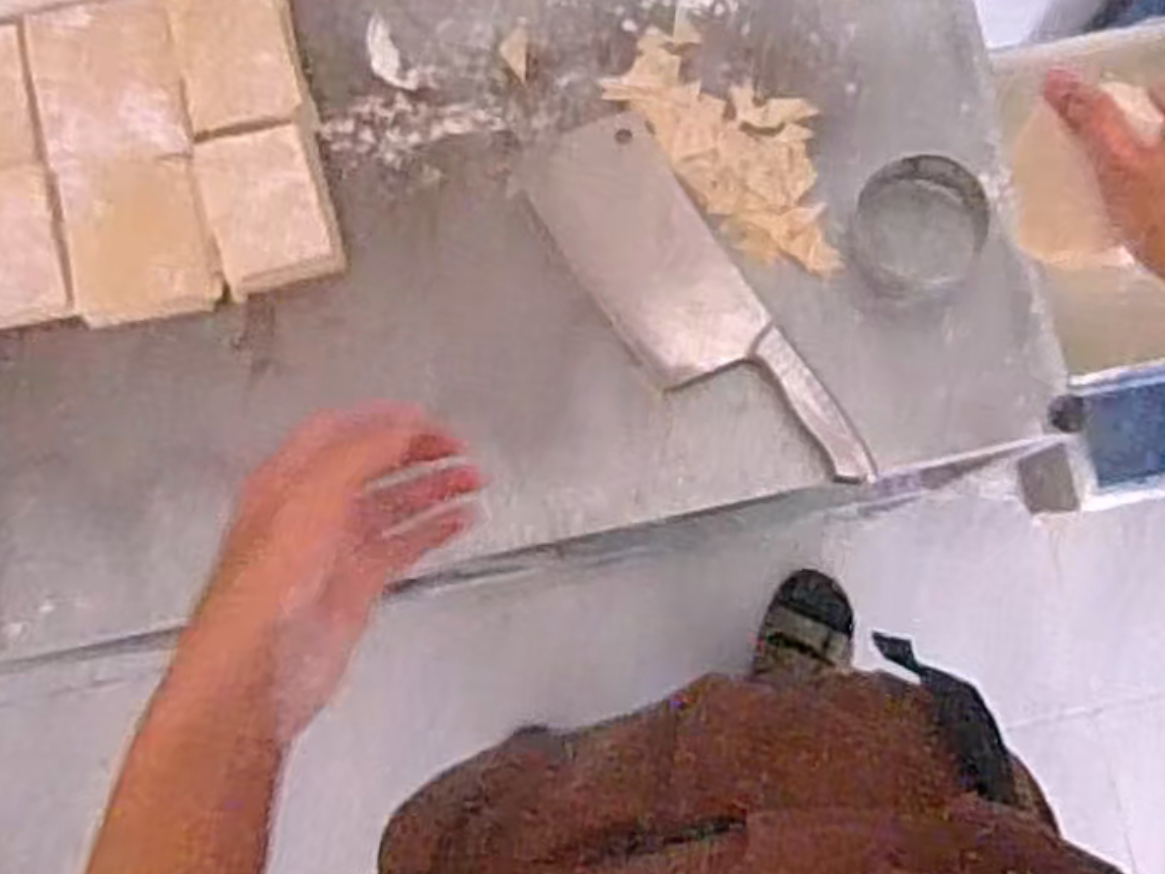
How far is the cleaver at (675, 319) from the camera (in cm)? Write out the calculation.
Edge pixels: (592, 120), (848, 483)
Actual size across the line of sight ≈ 27.9 cm
Size in the image = √((848 - 592)² + (483 - 120)²) = 444 px
Focal length ≈ 1200 px
Distance = focal length × actual size / size in the image = 1200 × 27.9 / 444 = 75.4 cm
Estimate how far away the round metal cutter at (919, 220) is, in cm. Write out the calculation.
Edge pixels: (919, 154), (919, 303)
Actual size across the line of sight ≈ 9.4 cm
Size in the image = 303 - 154 = 149 px
Distance = focal length × actual size / size in the image = 1200 × 9.4 / 149 = 75.7 cm
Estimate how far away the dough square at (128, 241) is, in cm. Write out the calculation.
Edge pixels: (123, 158), (152, 320)
Actual size across the line of sight ≈ 10.1 cm
Size in the image = √((152 - 123)² + (320 - 158)²) = 165 px
Distance = focal length × actual size / size in the image = 1200 × 10.1 / 165 = 73.5 cm
